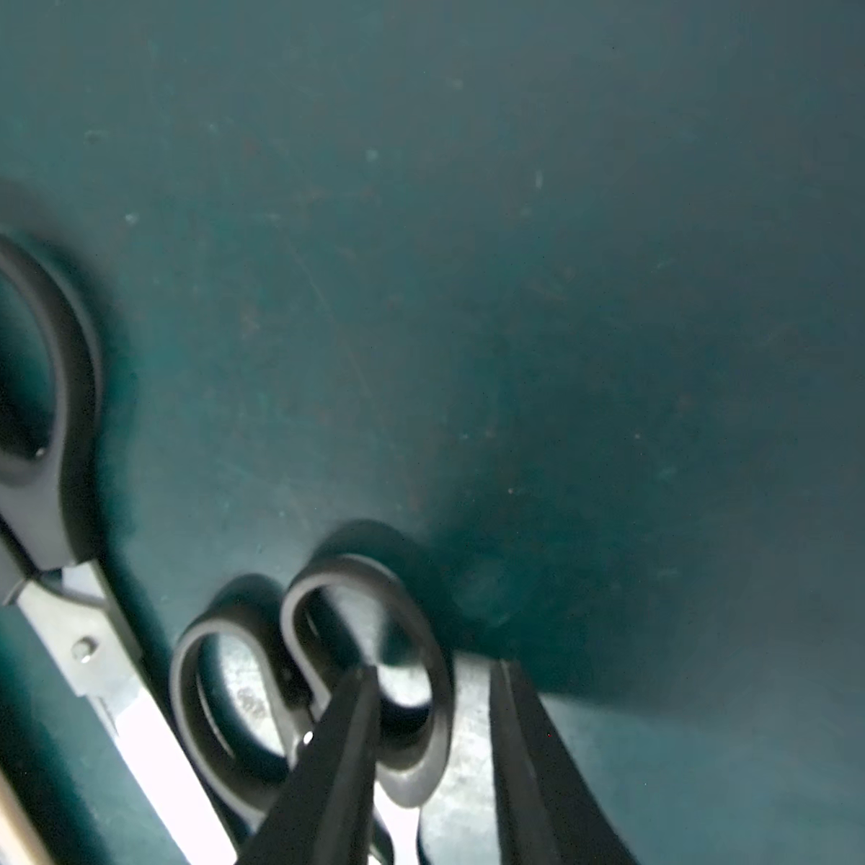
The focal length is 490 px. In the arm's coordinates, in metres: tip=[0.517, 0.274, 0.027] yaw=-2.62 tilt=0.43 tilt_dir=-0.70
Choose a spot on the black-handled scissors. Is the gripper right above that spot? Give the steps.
Black-handled scissors: pixel (298, 668)
Going straight down, the gripper lands at: (418, 688)
Error right in the image ≈ -0.027 m
Error up in the image ≈ 0.002 m
Image right, in the arm's axes = (cos(yaw), sin(yaw)) = (cos(-2.62), sin(-2.62)) = (-0.867, -0.498)
Image up, in the arm's axes = (-sin(yaw), cos(yaw)) = (0.498, -0.867)
Move = error right · image right + error up · image up = -0.027 · (-0.867, -0.498) + 0.002 · (0.498, -0.867) = (0.024, 0.012) m
Target = tip + move = (0.517, 0.274) + (0.024, 0.012) = (0.541, 0.286) m
Distance to move = √(0.024² + 0.012²) = 0.027 m
Lined up (within 0.02 m)? 0.027 ≥ 0.02, so no
